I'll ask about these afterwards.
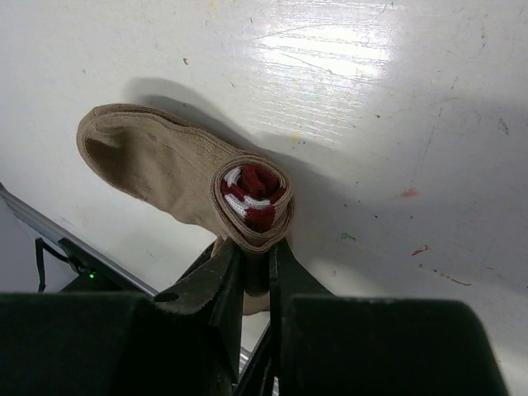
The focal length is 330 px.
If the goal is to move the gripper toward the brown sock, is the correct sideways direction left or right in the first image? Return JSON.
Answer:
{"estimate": "left"}
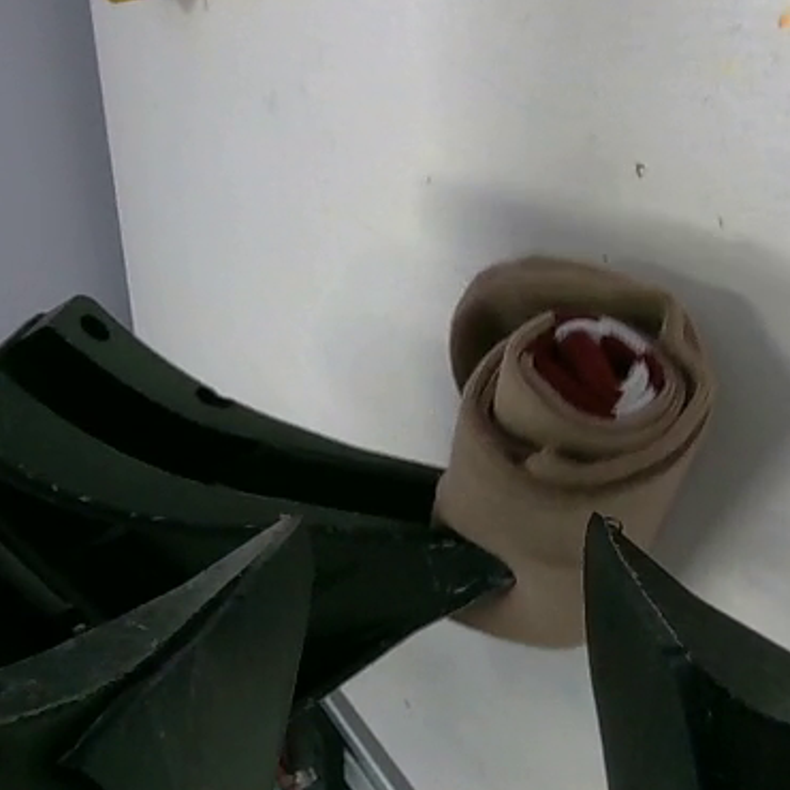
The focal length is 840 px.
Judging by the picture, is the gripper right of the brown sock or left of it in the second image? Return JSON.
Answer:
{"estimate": "left"}
